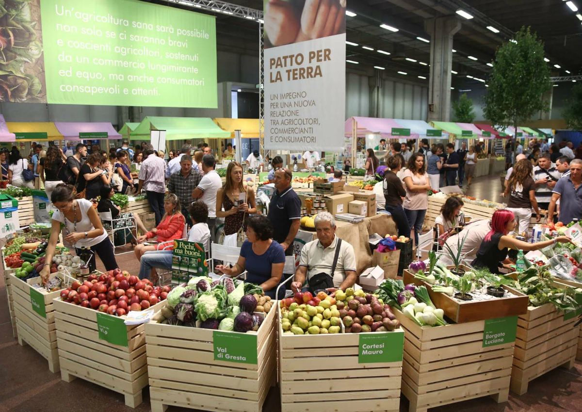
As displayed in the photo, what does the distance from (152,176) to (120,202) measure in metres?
0.71

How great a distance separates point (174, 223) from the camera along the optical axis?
498 cm

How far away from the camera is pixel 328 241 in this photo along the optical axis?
12.2 ft

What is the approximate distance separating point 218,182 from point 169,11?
4896mm

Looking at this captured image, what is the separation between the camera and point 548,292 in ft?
10.5

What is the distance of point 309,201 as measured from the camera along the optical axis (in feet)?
17.3

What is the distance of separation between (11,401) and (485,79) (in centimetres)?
4258

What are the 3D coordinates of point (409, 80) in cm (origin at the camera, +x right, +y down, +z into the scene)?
(1078, -1149, 3816)

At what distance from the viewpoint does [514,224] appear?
150 inches

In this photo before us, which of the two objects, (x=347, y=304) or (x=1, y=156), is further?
(x=1, y=156)

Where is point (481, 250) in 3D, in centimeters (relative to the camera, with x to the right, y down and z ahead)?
(176, 41, 387)

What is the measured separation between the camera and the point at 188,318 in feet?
9.12

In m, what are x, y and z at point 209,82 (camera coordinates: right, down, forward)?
(-1.85, -2.80, 9.45)

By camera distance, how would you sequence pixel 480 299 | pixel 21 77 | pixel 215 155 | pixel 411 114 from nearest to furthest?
pixel 480 299 → pixel 21 77 → pixel 215 155 → pixel 411 114

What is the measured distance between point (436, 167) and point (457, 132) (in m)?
8.07

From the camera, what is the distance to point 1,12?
6.83 metres

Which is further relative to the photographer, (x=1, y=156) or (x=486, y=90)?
(x=486, y=90)

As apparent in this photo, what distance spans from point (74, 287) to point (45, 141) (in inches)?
645

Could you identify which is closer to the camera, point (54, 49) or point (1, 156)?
point (54, 49)

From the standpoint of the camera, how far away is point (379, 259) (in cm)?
501

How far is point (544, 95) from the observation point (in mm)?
34594

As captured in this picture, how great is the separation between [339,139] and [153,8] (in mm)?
6093

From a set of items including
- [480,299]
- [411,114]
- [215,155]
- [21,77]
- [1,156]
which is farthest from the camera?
[411,114]
